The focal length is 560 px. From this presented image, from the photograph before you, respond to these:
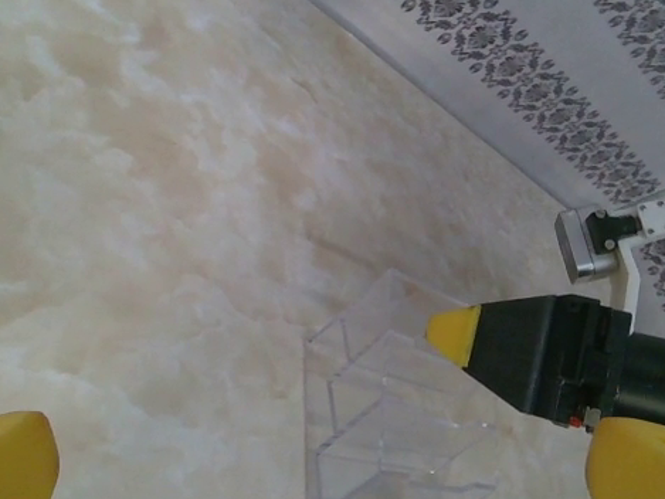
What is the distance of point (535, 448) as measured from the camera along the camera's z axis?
0.46 meters

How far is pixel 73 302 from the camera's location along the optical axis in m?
0.23

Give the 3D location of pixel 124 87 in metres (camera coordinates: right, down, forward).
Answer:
(-0.113, -0.088, 0.296)

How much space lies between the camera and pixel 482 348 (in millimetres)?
285

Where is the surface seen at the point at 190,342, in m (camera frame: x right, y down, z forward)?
(-0.067, 0.044, 0.264)

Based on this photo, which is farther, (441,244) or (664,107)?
(664,107)

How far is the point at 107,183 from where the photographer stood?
265 mm

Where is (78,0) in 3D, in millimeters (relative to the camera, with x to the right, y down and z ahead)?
(-139, -136, 297)

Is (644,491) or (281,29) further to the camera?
(281,29)

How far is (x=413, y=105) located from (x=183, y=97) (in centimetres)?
29.2

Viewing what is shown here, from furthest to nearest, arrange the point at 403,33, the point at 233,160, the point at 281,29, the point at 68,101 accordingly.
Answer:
the point at 403,33
the point at 281,29
the point at 233,160
the point at 68,101

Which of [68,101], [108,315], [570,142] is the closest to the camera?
[108,315]

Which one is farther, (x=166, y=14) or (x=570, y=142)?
(x=570, y=142)

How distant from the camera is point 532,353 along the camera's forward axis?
0.897 ft

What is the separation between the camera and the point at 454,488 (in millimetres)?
361

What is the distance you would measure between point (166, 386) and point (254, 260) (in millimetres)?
93

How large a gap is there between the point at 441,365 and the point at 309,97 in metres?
0.22

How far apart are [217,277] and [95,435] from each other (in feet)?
0.33

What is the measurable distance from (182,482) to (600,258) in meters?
0.25

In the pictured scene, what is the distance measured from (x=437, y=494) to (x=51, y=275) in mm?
259

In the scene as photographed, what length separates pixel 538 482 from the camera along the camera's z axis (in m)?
0.44

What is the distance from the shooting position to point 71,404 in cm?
21.4

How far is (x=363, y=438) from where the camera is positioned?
0.32 m
